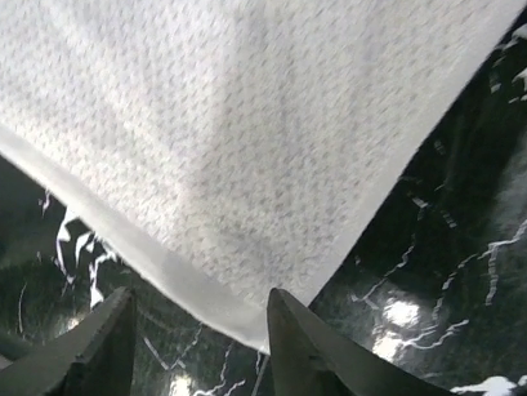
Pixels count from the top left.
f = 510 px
The Euclidean distance from the gripper fingertips to the towel at (x=223, y=89) is 3.0 inches.
